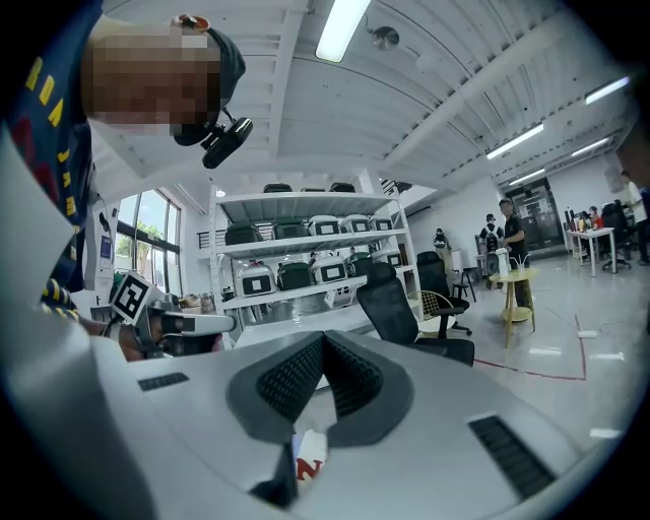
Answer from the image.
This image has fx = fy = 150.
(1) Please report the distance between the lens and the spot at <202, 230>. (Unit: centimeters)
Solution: 610.4
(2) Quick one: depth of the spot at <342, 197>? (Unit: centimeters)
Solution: 146.3
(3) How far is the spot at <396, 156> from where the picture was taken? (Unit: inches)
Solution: 83.8
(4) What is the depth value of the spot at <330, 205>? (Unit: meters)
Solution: 1.633
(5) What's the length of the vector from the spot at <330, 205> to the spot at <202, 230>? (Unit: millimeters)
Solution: 7498
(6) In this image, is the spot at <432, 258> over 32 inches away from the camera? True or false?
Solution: true
